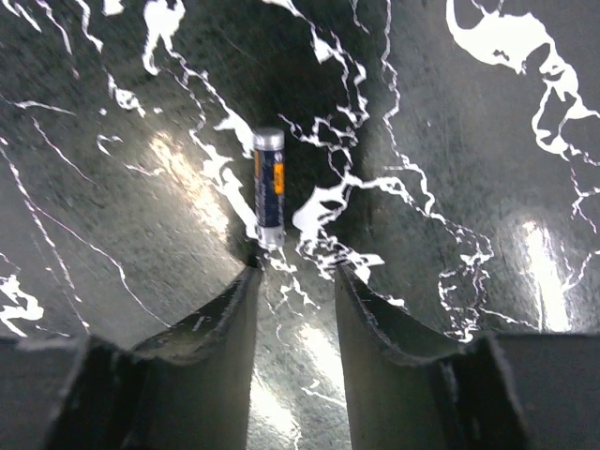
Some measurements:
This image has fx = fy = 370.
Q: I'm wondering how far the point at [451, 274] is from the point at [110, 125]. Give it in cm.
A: 14.2 cm
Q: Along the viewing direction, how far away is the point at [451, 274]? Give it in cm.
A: 15.6 cm
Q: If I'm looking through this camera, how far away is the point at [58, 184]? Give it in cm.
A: 13.0 cm
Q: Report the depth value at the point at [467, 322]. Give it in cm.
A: 17.0 cm
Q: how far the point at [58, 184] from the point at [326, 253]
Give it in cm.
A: 10.2 cm
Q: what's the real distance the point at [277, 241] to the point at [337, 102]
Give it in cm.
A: 5.2 cm
